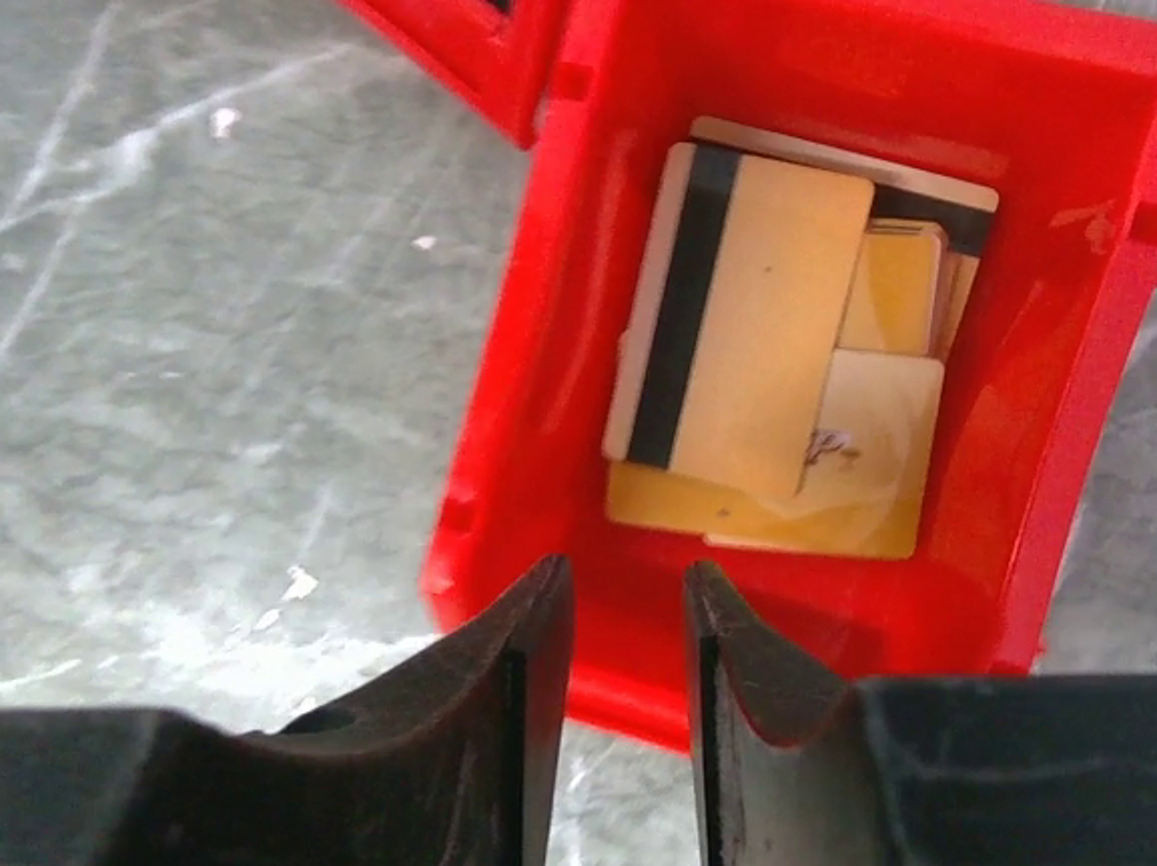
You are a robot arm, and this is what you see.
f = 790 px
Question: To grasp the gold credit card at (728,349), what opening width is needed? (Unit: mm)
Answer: 54 mm.

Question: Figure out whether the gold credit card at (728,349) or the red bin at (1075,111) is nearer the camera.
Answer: The red bin.

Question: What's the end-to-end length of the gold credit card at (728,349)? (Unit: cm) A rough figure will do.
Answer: 8 cm.

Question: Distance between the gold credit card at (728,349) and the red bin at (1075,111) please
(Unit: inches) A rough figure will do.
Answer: 4 in.

